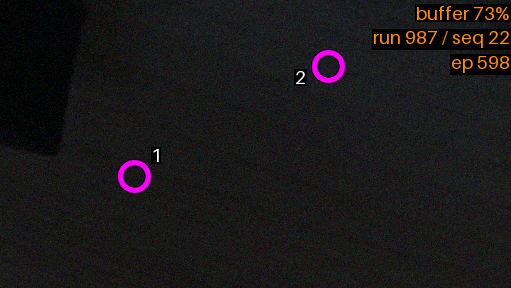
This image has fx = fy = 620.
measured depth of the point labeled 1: 12 cm.
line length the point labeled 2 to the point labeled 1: 4 cm.
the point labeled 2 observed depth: 11 cm.
